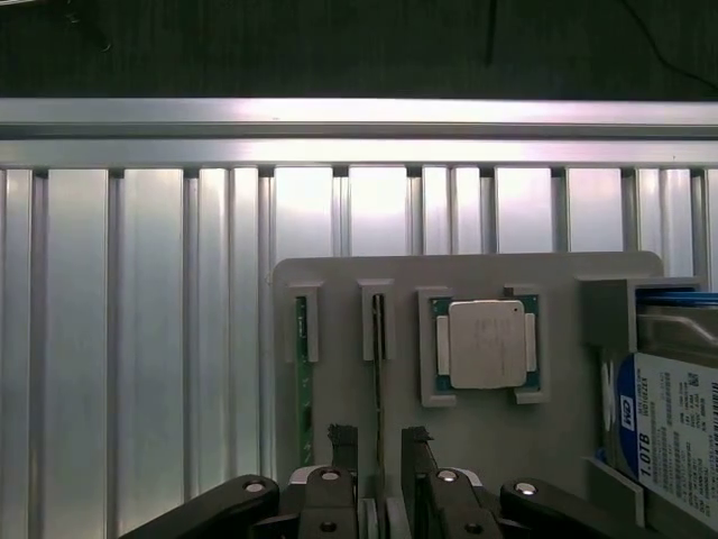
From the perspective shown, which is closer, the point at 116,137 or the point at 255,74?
the point at 116,137

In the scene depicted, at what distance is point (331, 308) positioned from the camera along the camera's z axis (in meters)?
0.227

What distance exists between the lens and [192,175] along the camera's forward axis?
23.8 centimetres

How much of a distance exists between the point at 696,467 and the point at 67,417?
0.941 ft

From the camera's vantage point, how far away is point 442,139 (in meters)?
0.241

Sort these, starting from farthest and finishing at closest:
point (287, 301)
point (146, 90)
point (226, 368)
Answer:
point (146, 90), point (226, 368), point (287, 301)

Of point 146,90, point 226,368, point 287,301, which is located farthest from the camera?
point 146,90

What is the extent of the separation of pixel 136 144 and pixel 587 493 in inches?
11.86

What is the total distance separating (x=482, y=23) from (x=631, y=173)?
1.058m

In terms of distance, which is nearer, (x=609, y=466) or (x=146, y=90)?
(x=609, y=466)

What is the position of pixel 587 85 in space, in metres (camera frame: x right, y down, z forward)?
(0.587, -0.483, 1.121)

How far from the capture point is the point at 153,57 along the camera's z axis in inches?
41.76

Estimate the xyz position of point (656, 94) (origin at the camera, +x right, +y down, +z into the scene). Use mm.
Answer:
(774, -465, 1130)

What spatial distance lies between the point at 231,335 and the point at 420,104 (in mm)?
161

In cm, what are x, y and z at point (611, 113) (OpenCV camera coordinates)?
(14.2, -9.0, 24.4)

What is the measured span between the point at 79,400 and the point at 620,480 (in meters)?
0.272

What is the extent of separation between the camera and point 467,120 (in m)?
0.241

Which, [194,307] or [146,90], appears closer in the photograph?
[194,307]

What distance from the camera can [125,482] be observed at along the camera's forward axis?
229 millimetres

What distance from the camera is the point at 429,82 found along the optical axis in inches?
43.15

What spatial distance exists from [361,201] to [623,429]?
6.70 inches

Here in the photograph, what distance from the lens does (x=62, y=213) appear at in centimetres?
23.2

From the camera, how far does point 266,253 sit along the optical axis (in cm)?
23.6
